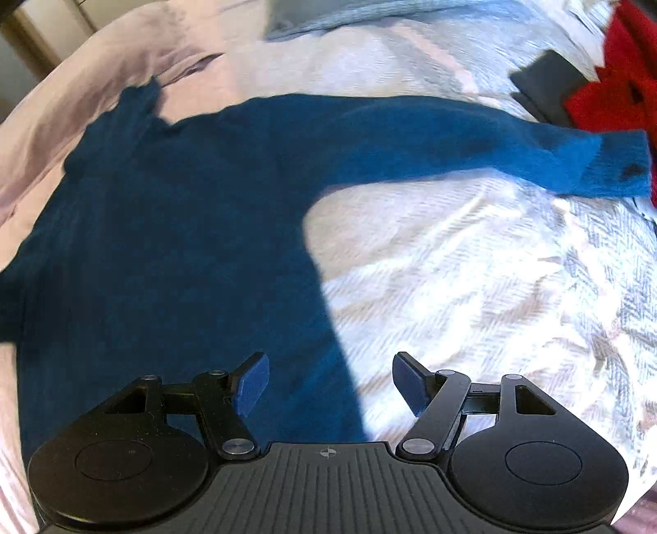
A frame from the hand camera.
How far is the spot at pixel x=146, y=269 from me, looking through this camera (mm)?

216 millimetres

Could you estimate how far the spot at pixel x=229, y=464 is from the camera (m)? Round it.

0.05 metres

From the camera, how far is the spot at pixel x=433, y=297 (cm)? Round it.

19 centimetres

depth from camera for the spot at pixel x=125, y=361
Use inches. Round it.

8 inches

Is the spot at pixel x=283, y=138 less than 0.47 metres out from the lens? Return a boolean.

true

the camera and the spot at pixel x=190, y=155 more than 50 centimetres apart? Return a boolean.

false

